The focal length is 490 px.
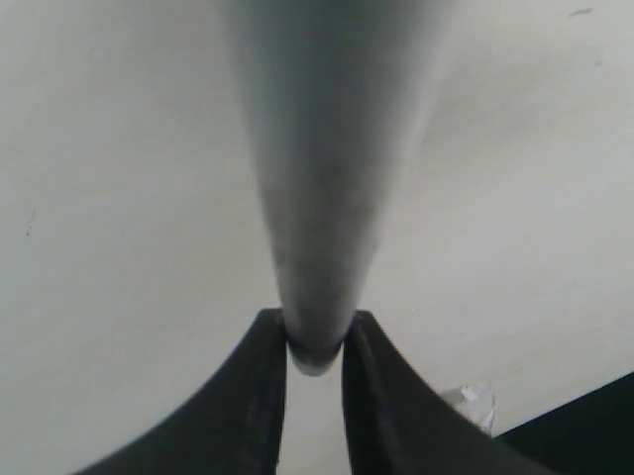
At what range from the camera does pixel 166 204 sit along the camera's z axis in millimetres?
307

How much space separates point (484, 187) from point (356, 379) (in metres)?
0.239

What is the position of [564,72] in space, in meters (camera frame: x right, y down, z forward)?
(0.152, -0.087, 0.300)

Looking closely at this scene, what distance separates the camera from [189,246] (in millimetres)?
310

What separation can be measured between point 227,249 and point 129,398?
0.117m

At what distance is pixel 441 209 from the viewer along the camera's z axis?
30.8cm

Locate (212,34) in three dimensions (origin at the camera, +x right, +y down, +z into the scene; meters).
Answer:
(-0.062, -0.109, 0.296)

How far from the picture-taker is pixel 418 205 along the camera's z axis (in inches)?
12.14

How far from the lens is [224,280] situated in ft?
1.028

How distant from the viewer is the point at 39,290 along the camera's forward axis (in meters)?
0.311

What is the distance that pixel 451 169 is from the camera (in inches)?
12.06

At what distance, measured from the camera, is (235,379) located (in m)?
0.083

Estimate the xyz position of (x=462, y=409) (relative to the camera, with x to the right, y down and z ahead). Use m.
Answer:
(0.095, 0.124, 0.315)

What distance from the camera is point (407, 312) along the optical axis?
12.37 inches

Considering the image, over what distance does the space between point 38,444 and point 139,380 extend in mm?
79

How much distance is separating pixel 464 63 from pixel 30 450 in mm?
374

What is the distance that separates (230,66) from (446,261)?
7.13 inches

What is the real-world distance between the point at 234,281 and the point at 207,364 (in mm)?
58
